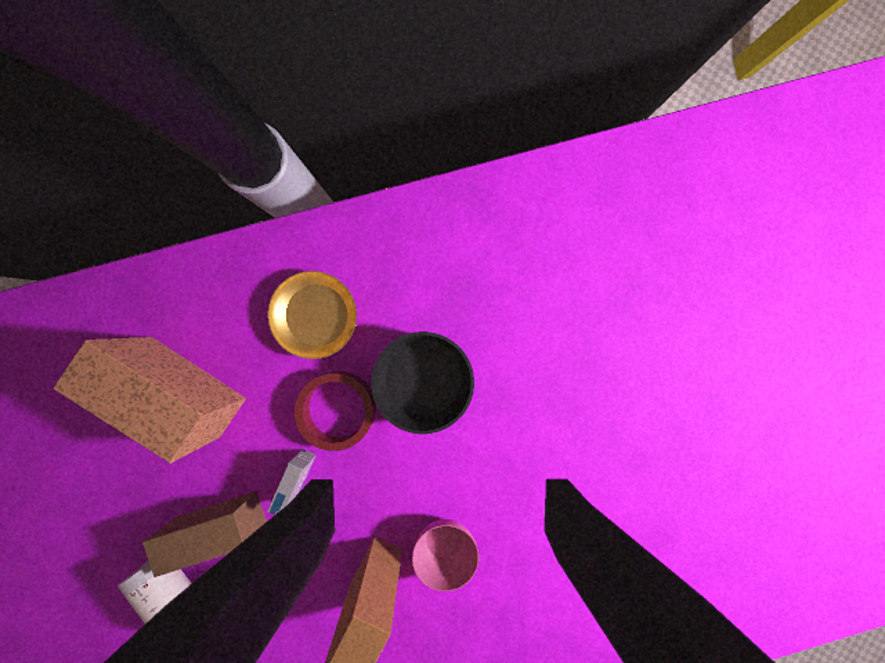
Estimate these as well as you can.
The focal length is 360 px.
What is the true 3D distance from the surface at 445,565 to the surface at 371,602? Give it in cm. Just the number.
12.9

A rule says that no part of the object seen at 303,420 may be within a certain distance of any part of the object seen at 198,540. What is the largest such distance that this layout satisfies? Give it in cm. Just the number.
10.2

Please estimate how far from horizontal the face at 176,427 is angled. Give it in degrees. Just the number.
0

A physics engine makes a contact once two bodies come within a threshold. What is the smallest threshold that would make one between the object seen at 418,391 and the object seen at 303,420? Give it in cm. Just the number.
1.3

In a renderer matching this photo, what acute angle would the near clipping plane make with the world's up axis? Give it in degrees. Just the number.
88

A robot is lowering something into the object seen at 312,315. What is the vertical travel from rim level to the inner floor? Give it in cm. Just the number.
1.6

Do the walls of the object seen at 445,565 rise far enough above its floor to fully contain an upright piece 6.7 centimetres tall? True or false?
false

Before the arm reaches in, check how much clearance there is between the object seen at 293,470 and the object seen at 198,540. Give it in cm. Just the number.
3.2

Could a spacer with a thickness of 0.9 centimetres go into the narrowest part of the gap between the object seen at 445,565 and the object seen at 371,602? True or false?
true

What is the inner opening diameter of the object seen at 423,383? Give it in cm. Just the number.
11.2

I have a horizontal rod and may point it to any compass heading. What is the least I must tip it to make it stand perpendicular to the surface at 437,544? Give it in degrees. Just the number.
89

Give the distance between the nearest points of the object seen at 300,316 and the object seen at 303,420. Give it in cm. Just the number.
2.1

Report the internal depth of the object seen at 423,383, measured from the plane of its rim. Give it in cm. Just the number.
4.5

